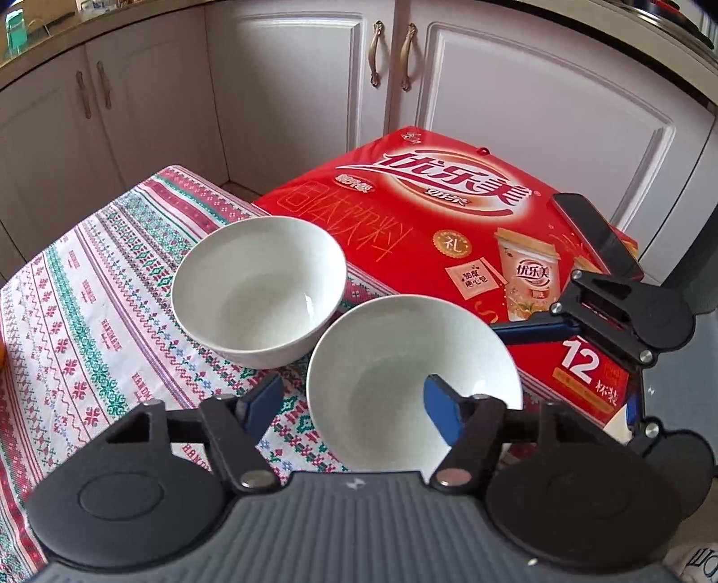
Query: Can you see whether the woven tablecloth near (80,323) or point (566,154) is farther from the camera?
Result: Point (566,154).
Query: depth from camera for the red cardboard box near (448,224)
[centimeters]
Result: 33.6 centimeters.
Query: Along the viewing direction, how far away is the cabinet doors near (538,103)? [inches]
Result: 16.8 inches.
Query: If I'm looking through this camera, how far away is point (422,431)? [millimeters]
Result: 180 millimeters.
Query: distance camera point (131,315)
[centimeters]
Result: 23.4 centimeters.
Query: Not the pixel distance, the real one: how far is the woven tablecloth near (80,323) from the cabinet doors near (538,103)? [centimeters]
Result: 68.6 centimeters.
